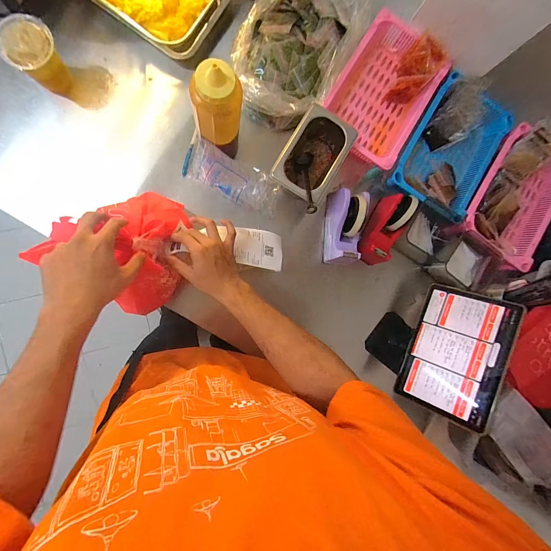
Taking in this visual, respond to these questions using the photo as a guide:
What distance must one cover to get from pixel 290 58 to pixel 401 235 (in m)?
0.42

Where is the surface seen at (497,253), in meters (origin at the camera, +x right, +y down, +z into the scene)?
(0.494, -0.049, 0.656)

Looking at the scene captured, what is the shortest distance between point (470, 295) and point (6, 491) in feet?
2.47

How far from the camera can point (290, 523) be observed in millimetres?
196

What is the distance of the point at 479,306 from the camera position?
0.58 metres

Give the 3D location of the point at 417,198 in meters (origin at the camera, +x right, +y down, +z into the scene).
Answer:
(0.301, -0.162, 0.624)

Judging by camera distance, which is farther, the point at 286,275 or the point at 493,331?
the point at 286,275

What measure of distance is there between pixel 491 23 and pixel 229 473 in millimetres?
823

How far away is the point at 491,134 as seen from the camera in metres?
0.69

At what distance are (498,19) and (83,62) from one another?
787 mm

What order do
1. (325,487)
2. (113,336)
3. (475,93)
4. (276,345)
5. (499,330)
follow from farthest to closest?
(113,336) > (475,93) > (499,330) > (276,345) > (325,487)

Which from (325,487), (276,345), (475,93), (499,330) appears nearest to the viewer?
(325,487)

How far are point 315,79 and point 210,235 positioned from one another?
1.294 feet

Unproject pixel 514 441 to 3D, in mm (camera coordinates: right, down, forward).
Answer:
(466, 324, 576)

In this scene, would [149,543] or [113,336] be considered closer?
[149,543]

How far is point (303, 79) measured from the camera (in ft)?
1.96

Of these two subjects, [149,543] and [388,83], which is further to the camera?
[388,83]

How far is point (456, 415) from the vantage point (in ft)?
1.81

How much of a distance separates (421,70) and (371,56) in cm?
11.3

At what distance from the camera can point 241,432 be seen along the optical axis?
30.8 cm

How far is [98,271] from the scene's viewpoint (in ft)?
1.18

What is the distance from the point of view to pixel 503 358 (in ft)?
1.77

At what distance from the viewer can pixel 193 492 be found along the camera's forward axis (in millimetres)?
224
